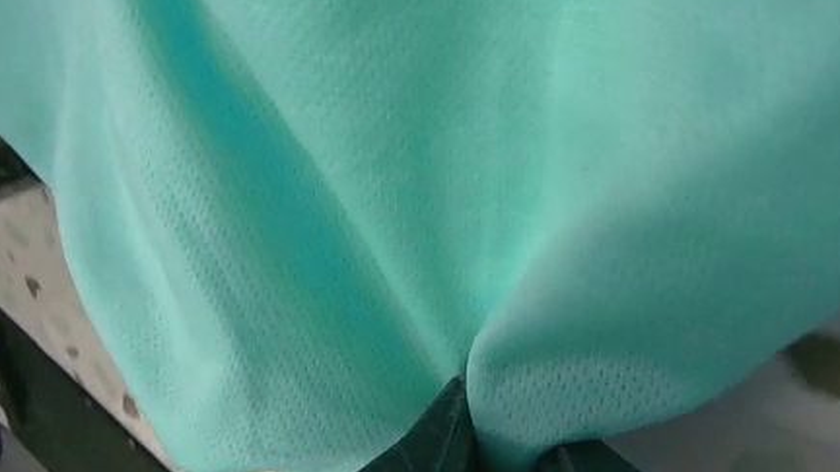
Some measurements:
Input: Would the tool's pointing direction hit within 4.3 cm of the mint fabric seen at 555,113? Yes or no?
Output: no
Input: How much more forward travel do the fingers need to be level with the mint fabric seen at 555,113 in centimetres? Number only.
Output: 1.0
